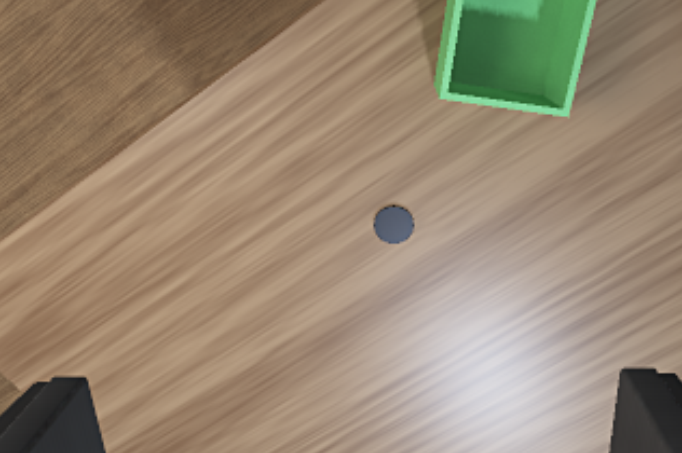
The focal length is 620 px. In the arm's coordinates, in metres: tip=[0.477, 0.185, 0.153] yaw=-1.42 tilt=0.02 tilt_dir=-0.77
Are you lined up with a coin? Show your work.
Coin: at (393, 225)
Going straight down, the gripper lands at: (381, 133)
Offset right in the picture ≈ 0.006 m
Offset up in the picture ≈ -0.055 m
Picture right, in the arm's axes = (cos(yaw), sin(yaw)) = (cos(-1.42), sin(-1.42)) = (0.150, -0.989)
Picture up, in the arm's axes = (-sin(yaw), cos(yaw)) = (0.989, 0.150)
Move = offset right × picture right + offset up × picture up = 0.006 × (0.150, -0.989) + (-0.055) × (0.989, 0.150) = (-0.053, -0.014) m
New position = tip + move = (0.477, 0.185) + (-0.053, -0.014) = (0.424, 0.171) m
Distance to move = √((-0.053)² + (-0.014)²) = 0.055 m
Lined up (within 0.02 m)? 0.055 ≥ 0.02, so no
